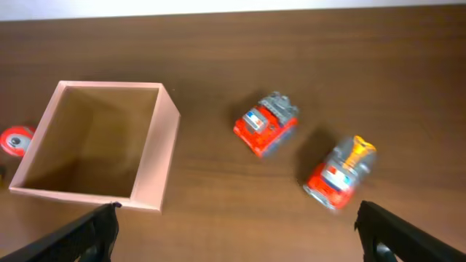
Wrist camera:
### Must the jaws be moved left so they line up with the red toy truck at [266, 126]? Reply YES or NO.
NO

### Would the gripper still be short of the red toy truck at [266, 126] after advancing 15 cm in the direction it points? Reply YES or NO.
YES

